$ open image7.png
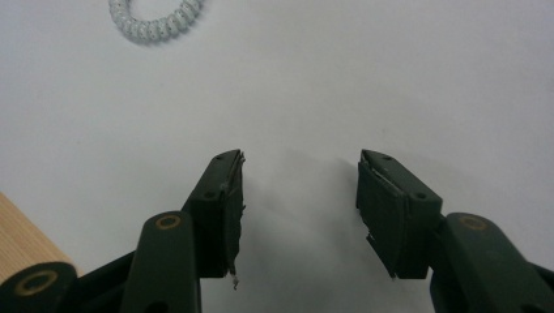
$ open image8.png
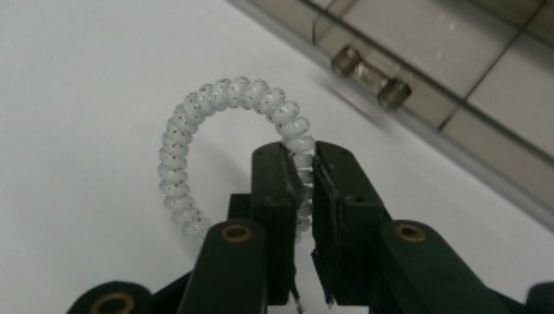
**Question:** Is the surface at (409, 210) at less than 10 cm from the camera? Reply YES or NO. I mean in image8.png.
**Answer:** NO

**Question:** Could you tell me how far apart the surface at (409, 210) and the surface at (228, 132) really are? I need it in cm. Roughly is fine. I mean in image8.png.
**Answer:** 9 cm

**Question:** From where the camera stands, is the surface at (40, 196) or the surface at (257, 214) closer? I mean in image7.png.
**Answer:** The surface at (257, 214)

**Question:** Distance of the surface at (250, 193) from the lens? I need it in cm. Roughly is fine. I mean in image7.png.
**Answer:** 12 cm

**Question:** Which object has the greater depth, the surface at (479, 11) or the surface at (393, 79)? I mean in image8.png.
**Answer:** The surface at (479, 11)

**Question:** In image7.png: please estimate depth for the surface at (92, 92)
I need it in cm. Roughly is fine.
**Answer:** 15 cm

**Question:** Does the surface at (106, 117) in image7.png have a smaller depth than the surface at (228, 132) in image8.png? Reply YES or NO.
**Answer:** YES

